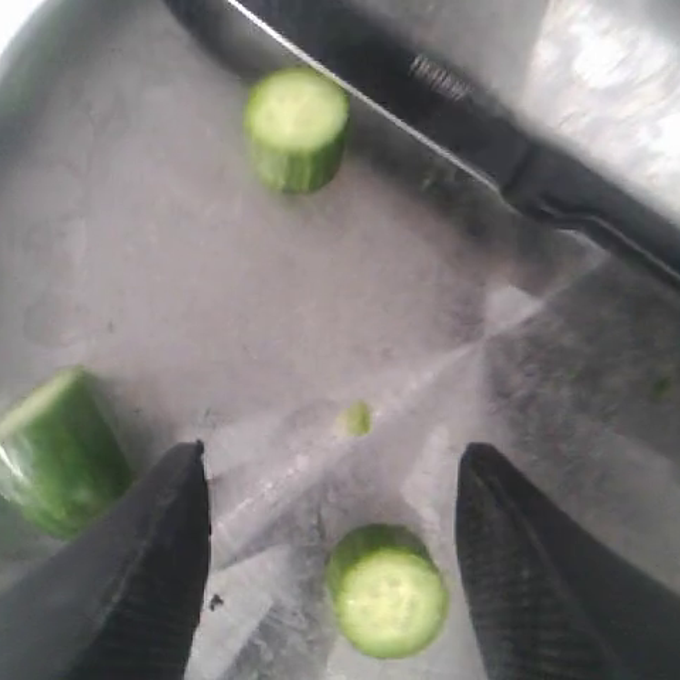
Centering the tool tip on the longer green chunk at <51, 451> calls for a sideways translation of 5.4 cm to the left.
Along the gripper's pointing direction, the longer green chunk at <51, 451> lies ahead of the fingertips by 1.5 cm.
